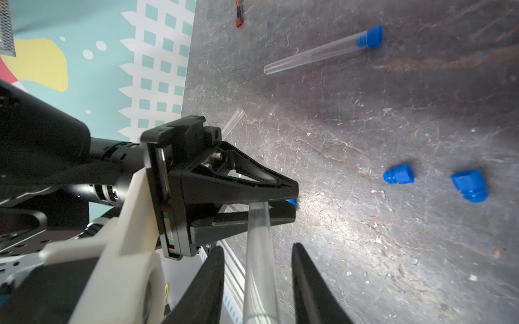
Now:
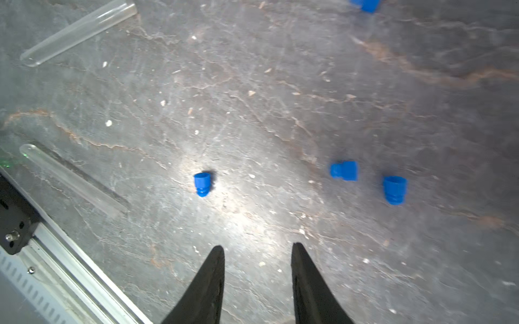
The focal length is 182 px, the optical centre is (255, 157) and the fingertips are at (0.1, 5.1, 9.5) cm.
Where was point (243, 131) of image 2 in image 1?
[309, 162]
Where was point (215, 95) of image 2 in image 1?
[287, 143]
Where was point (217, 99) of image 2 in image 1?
[289, 145]
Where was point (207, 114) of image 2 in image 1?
[285, 156]
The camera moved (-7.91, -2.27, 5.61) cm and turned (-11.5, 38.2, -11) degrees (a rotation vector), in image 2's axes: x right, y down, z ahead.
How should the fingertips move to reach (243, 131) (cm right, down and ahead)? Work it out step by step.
Same point in image 1: (309, 162)
Lens distortion: small
Without the rotation = (309, 162) rotated by (11.5, -38.2, 11) degrees = (185, 122)
Parallax in x = 185 - 243 = -58 px
Pixels from centre = 185 - 255 = -70 px
Depth = (focal length * move right - pixels from centre * move ahead) / parallax = (182 * (-7.91) - (-70) * 5.61) / (-58) = (-1439.62 - (-392.7)) / (-58) = -1046.92 / (-58) = 18.1 cm
Right of the camera ≈ -1.2 cm
Down from the camera ≈ -2.4 cm
From the fingertips = (right, down, depth) - fingertips = (-1.2, -2.4, 18.1) - (0.1, 5.1, 9.5) = (-1.3, -7.5, 8.6) cm
Between the fingers? no
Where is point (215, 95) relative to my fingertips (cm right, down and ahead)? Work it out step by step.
Same point in image 1: (287, 143)
Lens distortion: small
Without the rotation = (287, 143) rotated by (11.5, -38.2, 11) degrees = (163, 94)
Parallax in x = 163 - 215 = -52 px
Pixels from centre = 163 - 255 = -92 px
Depth = (focal length * move right - pixels from centre * move ahead) / parallax = (182 * (-7.91) - (-92) * 5.61) / (-52) = (-1439.62 - (-516.12)) / (-52) = -923.5 / (-52) = 17.8 cm
Right of the camera ≈ -3.9 cm
Down from the camera ≈ -5.6 cm
From the fingertips = (right, down, depth) - fingertips = (-3.9, -5.6, 17.8) - (0.1, 5.1, 9.5) = (-4.0, -10.7, 8.3) cm
Between the fingers? no
